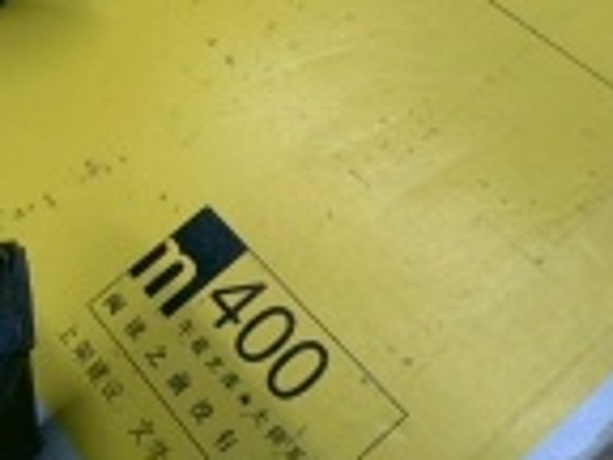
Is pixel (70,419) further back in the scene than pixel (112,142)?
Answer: no
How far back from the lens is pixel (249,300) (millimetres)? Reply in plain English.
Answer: It's 107 mm away.
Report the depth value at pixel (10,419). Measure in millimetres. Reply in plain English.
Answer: Roughly 85 mm.
